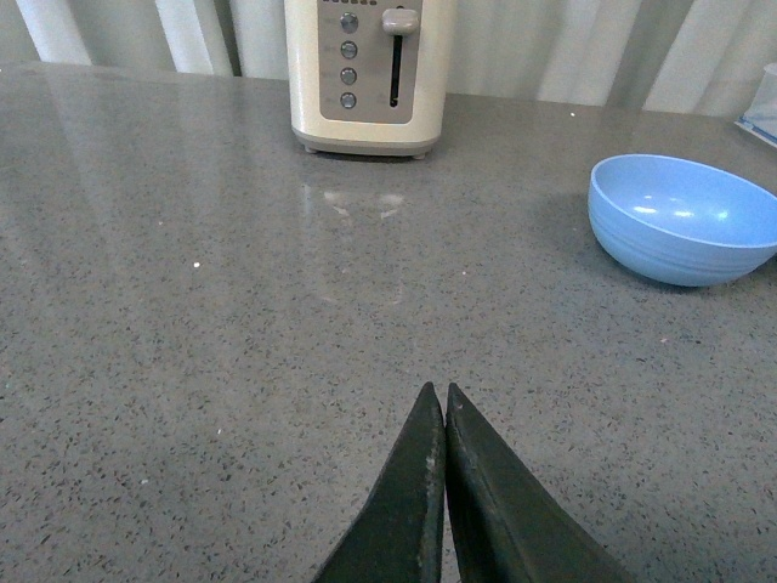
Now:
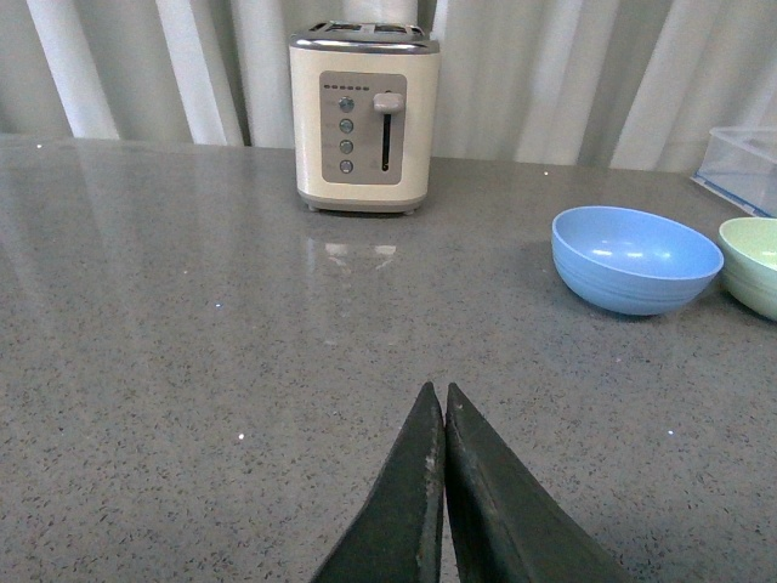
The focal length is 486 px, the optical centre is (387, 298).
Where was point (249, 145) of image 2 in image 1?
[239, 75]
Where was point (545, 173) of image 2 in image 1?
[572, 114]
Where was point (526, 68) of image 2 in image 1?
out of view
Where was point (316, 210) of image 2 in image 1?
[313, 152]
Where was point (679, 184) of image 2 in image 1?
[722, 129]
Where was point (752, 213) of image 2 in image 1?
out of view
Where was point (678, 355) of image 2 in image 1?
[732, 335]
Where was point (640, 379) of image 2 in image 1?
[691, 365]
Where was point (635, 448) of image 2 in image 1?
[690, 454]
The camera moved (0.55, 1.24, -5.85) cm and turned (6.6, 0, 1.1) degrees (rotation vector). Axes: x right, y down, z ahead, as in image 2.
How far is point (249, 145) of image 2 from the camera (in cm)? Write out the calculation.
Match in image 1: (239, 75)
Lens distortion: small
With the camera's turn undone = (239, 75) rotated by (-6.6, 0, -1.1) degrees = (242, 142)
Parallax in x = 242 - 249 = -7 px, too small to triangulate
Depth ≈ 82.8 cm
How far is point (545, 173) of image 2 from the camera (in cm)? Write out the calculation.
Match in image 1: (572, 114)
Lens distortion: small
With the camera's turn undone = (572, 114) rotated by (-6.6, 0, -1.1) degrees = (562, 172)
Parallax in x = 562 - 545 = 17 px
Pixels from centre = 562 - 387 = 175 px
Depth = (focal length · move right - pixels from centre · move ahead) / parallax = (486 · 0.55 - 175 · (-5.85)) / 17 = (267.3 - (-1023.75)) / 17 = 1291.05 / 17 = 75.9 cm
